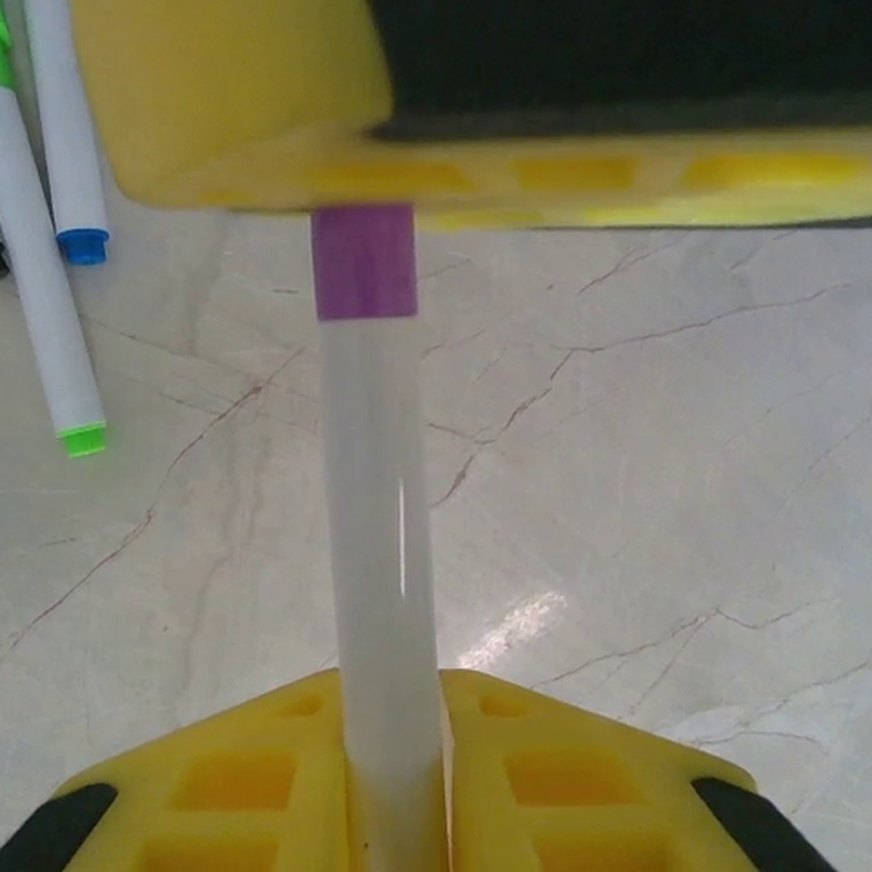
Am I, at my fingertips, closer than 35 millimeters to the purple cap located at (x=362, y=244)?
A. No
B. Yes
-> A
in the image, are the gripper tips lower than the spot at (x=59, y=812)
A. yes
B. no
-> B
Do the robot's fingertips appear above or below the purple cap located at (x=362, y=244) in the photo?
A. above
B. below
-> B
